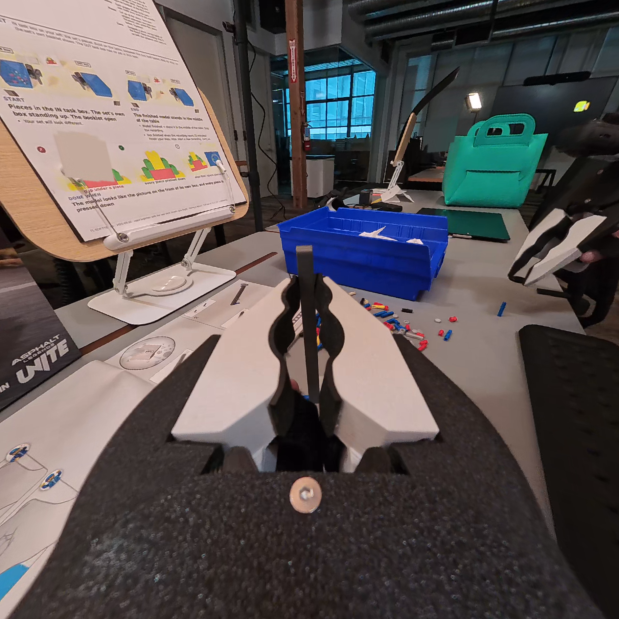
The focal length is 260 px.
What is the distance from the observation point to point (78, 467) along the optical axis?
0.212 metres

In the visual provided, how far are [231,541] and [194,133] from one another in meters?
0.554

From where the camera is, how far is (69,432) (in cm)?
24.4

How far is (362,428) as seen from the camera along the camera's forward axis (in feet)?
0.218

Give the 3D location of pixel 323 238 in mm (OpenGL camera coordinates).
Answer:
(25, 127, -473)

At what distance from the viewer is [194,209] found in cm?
42.6

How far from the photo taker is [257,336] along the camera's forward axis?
3.73 inches

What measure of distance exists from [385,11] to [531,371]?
6.632m

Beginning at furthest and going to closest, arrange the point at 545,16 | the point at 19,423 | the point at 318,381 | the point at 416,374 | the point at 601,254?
the point at 545,16 > the point at 601,254 > the point at 19,423 > the point at 318,381 > the point at 416,374

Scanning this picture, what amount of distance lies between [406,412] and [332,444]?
0.181m

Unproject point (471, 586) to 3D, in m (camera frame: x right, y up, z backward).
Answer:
(0.024, -0.041, -0.039)

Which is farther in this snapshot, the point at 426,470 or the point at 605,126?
the point at 605,126

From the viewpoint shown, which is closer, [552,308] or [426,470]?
[426,470]

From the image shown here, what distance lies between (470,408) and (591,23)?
7.543 metres

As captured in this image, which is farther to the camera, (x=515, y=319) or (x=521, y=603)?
(x=515, y=319)

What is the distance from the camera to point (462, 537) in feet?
0.145

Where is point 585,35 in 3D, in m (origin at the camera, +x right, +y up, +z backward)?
(4.866, 4.828, -4.666)

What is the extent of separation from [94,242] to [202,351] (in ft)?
1.115

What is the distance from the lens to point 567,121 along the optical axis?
15.168 ft

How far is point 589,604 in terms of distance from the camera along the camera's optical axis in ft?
0.133

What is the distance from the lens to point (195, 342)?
1.180 feet

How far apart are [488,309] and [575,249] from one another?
0.136 m

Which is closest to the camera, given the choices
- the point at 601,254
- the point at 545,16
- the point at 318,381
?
the point at 318,381
